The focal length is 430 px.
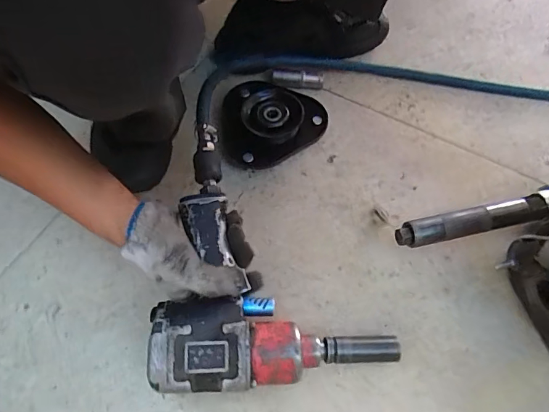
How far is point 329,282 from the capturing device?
510 mm

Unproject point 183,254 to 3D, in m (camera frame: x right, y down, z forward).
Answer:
(-0.089, 0.047, 0.418)

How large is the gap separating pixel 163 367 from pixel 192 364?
2.7 cm

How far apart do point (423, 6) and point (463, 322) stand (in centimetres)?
54.4

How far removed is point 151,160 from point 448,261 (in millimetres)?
406

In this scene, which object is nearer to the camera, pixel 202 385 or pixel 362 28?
pixel 202 385

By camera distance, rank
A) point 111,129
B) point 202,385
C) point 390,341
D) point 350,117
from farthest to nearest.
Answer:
point 350,117 > point 111,129 > point 390,341 > point 202,385

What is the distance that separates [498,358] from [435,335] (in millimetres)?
70

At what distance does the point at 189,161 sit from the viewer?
593 millimetres

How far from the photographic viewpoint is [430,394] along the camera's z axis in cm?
44.8

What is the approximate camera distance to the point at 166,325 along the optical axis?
405 millimetres

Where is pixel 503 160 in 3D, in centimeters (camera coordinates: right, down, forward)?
(32.1, -6.5, 59.9)

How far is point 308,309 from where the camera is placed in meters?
0.494

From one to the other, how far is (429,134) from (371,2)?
202 mm

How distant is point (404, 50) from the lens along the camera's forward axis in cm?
70.0

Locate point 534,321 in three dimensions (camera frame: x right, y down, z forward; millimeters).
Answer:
(294, 130, 483)

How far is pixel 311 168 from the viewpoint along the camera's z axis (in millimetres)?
591

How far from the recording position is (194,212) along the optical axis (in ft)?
1.505

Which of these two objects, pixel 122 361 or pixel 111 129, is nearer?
pixel 122 361

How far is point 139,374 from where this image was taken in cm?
46.1

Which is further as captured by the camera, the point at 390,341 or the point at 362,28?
the point at 362,28

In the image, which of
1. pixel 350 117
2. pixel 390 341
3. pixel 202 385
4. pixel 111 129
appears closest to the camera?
pixel 202 385

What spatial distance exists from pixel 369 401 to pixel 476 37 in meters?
0.606
